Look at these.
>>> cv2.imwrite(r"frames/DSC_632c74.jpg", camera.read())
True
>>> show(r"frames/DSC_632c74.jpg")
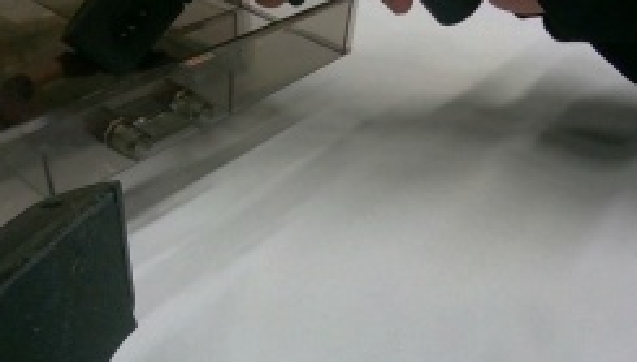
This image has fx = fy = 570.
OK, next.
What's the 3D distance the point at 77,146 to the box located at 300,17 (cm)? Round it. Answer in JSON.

{"value_cm": 10}

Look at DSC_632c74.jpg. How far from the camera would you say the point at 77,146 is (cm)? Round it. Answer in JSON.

{"value_cm": 17}

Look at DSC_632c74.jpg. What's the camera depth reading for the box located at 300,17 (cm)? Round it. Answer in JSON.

{"value_cm": 22}

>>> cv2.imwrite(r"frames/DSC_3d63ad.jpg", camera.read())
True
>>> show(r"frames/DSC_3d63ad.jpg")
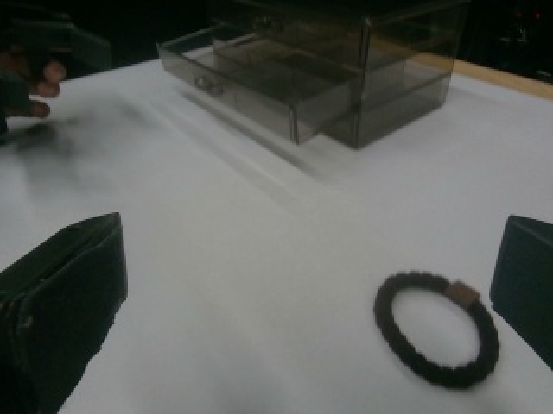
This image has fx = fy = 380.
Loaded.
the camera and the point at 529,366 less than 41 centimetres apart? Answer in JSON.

{"value": true}

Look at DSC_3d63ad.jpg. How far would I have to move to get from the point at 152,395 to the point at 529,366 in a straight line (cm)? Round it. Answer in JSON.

{"value_cm": 18}

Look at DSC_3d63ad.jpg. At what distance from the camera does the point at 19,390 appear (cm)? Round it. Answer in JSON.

{"value_cm": 6}

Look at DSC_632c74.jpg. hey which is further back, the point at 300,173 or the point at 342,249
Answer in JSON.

{"value": "point at 300,173"}

